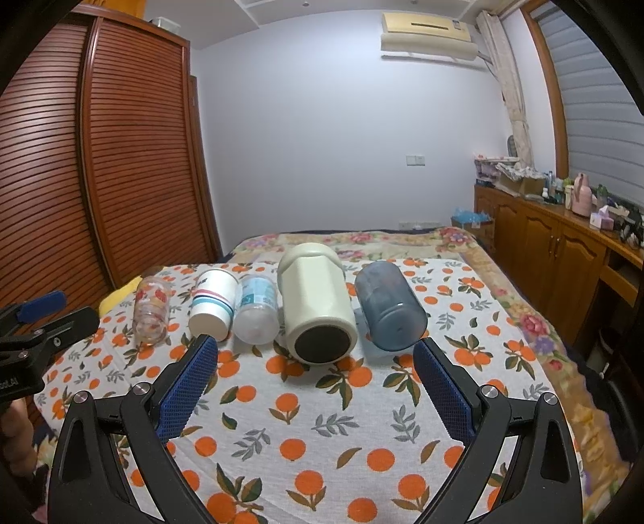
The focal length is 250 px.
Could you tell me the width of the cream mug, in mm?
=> 69mm
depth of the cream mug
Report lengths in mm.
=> 233mm
